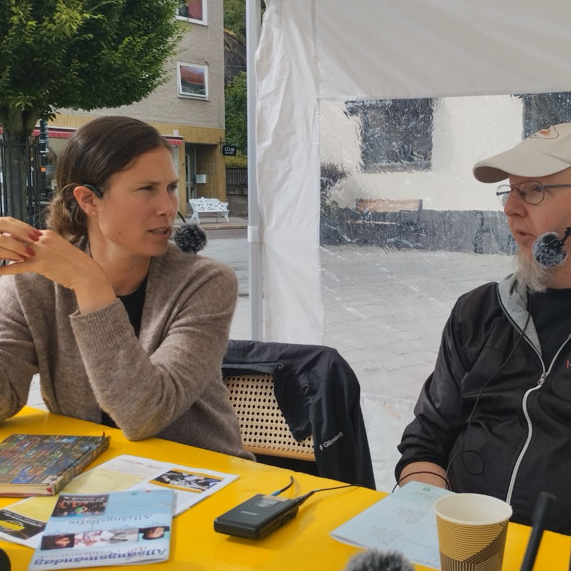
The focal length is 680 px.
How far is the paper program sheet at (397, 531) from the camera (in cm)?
112.9
